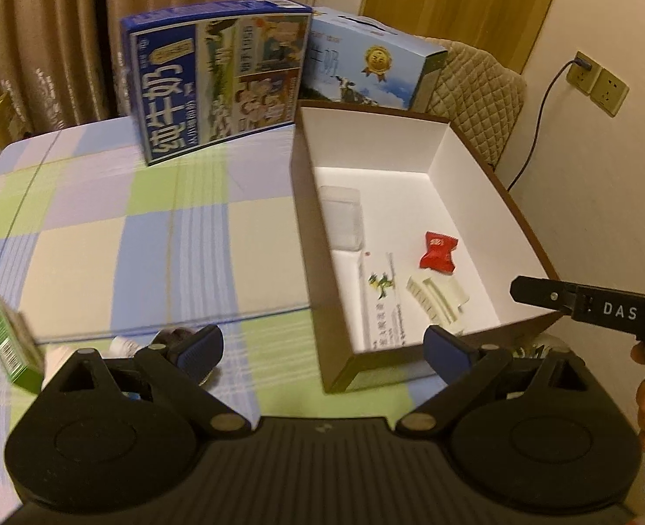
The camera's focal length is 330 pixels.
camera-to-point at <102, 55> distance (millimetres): 984
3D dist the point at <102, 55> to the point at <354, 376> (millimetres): 1595
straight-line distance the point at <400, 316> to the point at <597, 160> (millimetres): 664
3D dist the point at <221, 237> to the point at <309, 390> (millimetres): 214
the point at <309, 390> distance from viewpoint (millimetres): 305
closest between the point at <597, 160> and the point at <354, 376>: point at <354, 376>
